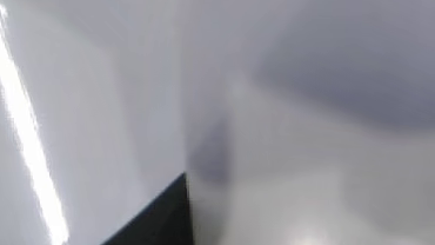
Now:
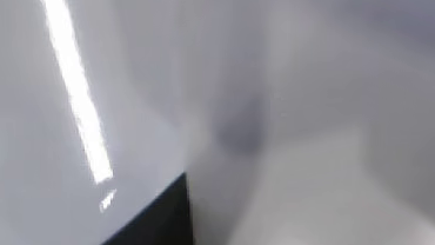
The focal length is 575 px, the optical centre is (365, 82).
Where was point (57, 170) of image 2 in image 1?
out of view
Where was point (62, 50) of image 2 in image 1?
out of view
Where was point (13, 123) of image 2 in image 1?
out of view
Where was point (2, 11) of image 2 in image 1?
out of view
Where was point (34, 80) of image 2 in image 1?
out of view
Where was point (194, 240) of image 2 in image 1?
on the gripper
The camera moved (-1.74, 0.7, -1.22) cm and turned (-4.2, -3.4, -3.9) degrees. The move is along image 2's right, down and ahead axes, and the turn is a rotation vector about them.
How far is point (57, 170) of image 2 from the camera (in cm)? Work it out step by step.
Match in image 1: out of view, so can't triangulate
Estimated depth ≈ 21.0 cm
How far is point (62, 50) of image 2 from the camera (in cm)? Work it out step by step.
Match in image 1: out of view, so can't triangulate
Estimated depth ≈ 18.5 cm
